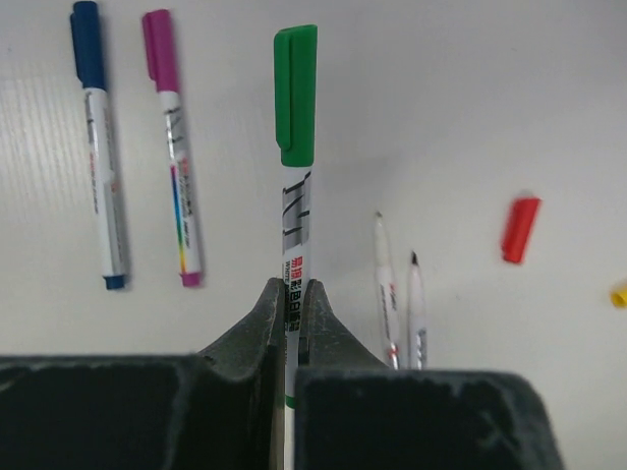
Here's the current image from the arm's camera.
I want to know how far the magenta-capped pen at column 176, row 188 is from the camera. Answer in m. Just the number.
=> 0.201
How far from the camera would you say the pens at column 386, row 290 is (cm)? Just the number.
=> 22.8
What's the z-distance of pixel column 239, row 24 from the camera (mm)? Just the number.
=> 214
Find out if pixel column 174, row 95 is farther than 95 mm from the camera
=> Yes.
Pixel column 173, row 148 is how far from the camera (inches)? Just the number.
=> 7.9
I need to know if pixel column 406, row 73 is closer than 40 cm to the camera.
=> Yes.
